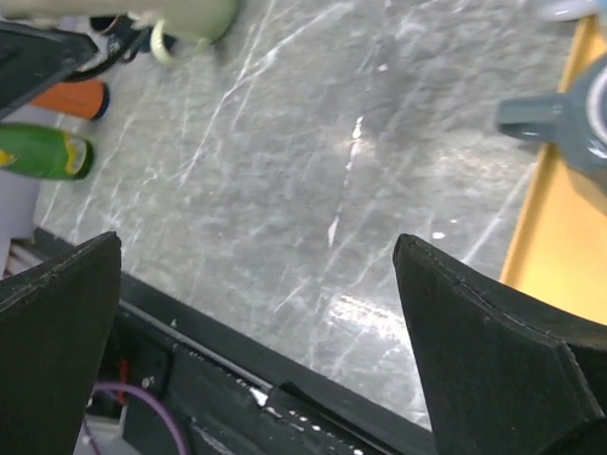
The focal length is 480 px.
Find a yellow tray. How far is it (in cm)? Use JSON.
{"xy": [584, 261], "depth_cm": 28.5}
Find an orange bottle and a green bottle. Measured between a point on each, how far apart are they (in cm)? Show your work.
Orange bottle: pixel (84, 99), depth: about 59.6 cm
Green bottle: pixel (32, 150), depth: about 56.5 cm
Gap in the image plane: about 8.3 cm
Depth gap = 59.6 - 56.5 = 3.1 cm
Straight-line distance = sqrt(gap in the image plane^2 + depth gap^2) = sqrt(8.3^2 + 3.1^2) = 8.9 cm
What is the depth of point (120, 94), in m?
0.608
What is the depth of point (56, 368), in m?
0.106
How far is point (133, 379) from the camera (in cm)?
50.7
